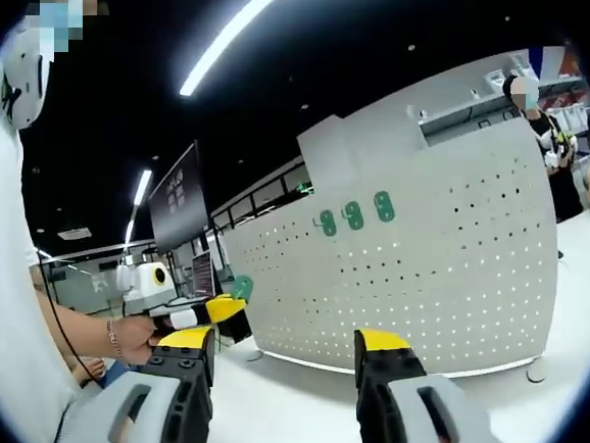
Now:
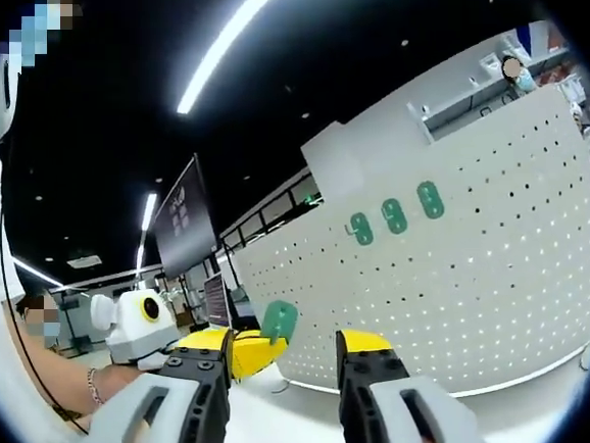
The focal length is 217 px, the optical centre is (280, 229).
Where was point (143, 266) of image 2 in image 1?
[131, 241]
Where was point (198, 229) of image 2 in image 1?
[192, 208]
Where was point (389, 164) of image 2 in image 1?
[382, 162]
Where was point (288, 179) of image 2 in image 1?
[281, 166]
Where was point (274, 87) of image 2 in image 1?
[277, 76]
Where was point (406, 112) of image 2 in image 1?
[404, 114]
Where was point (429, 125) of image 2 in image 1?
[424, 129]
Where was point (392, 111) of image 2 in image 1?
[391, 111]
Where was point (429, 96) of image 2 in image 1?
[428, 102]
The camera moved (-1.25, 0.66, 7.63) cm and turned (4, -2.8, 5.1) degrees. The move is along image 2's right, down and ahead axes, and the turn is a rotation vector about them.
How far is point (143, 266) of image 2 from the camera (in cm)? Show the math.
In image 1: (131, 241)
Lens distortion: too large to triangulate
Depth by eye ≈ 507.8 cm
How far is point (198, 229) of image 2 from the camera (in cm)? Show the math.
In image 1: (192, 208)
Lens distortion: small
With the camera's turn undone = (192, 208) rotated by (-4, 2.8, -5.1) degrees = (204, 231)
Disparity in x = 204 - 198 = 6 px, too small to triangulate
Depth by eye ≈ 71.7 cm
